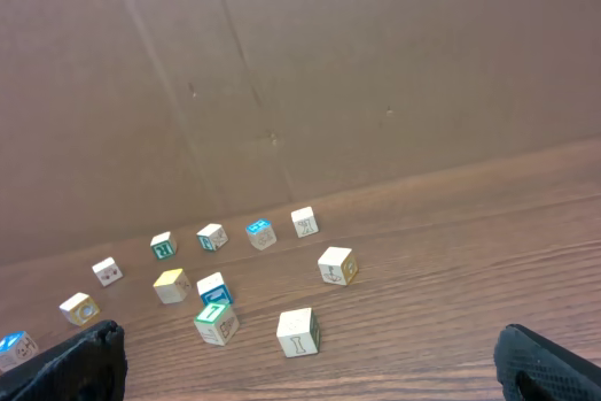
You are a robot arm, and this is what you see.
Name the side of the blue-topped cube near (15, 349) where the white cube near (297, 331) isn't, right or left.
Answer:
left
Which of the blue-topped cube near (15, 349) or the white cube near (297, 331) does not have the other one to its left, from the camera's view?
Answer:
the blue-topped cube
